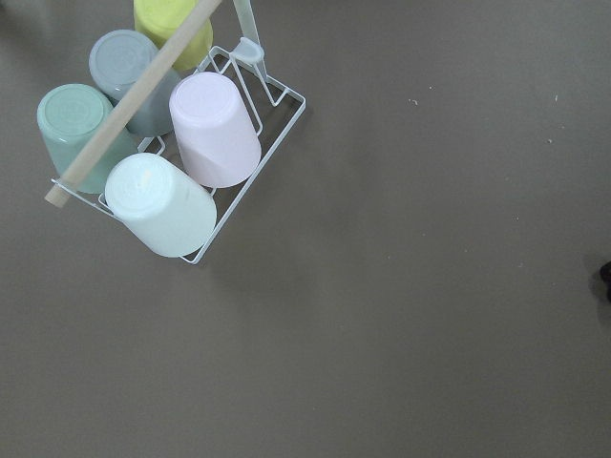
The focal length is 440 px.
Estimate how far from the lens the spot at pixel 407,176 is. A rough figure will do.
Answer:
It's about 502 mm away.
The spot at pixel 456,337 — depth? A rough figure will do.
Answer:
It's 467 mm away.
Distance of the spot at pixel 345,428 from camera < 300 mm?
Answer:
No
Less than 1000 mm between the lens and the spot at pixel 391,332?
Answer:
Yes
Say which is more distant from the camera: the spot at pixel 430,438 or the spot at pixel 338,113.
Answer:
The spot at pixel 338,113 is farther.
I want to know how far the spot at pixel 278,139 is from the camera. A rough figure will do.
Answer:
Roughly 511 mm from the viewpoint.
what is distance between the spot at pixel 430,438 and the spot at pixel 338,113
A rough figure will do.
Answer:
approx 365 mm
